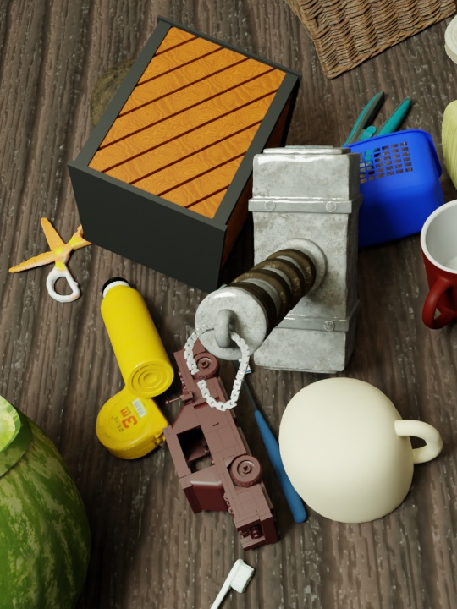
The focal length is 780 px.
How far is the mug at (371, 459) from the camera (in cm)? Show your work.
Endpoints: (285, 408), (408, 492)
Real size ≈ 11.2 cm
Apparent size = √((408 − 285)² + (492 − 408)²) = 149 px
Distance from the camera = focal length × real size / apparent size = 780 × 11.2 / 149 = 58.6 cm
